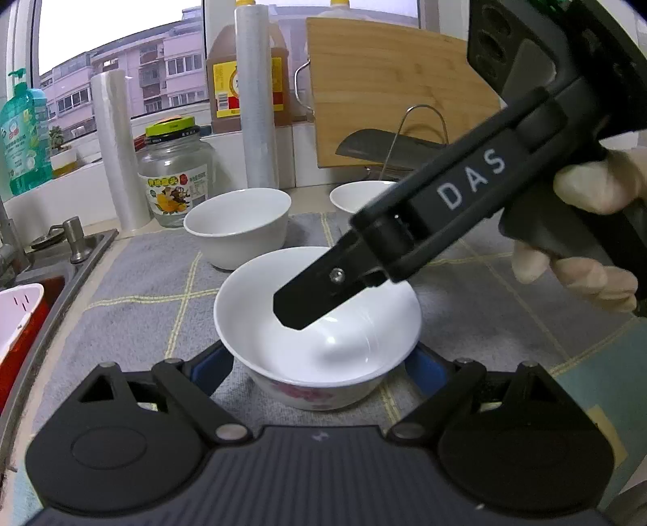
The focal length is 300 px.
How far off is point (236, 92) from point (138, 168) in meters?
0.192

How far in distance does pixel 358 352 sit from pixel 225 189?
1.294 feet

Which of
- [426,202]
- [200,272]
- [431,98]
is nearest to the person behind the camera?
[426,202]

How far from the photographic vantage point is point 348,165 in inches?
16.07

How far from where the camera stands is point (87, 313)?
22.9 centimetres

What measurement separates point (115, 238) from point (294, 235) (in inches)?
11.10

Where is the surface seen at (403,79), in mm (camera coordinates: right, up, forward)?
(129, 297, 387)

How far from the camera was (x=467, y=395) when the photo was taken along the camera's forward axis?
0.073 metres

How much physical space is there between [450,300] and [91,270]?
16.07 inches

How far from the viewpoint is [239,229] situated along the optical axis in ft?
1.060

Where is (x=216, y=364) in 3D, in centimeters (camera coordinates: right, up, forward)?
(-4.5, -4.1, 12.3)

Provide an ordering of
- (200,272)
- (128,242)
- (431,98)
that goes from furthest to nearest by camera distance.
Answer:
(431,98) > (128,242) > (200,272)

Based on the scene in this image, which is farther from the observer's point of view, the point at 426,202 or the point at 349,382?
the point at 349,382

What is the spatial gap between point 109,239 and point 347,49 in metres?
0.453

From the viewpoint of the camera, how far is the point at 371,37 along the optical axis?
0.362m

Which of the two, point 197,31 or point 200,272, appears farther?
point 197,31

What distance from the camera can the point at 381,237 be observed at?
67 millimetres

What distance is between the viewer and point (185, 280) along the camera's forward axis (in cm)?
27.4

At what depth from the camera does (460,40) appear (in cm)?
38.1

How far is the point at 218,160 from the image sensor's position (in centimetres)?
44.8

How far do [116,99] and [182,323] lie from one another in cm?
35.7

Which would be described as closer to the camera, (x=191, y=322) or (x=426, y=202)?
(x=426, y=202)

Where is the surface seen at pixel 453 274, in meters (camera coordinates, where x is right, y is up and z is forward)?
(0.128, -0.003, 0.272)
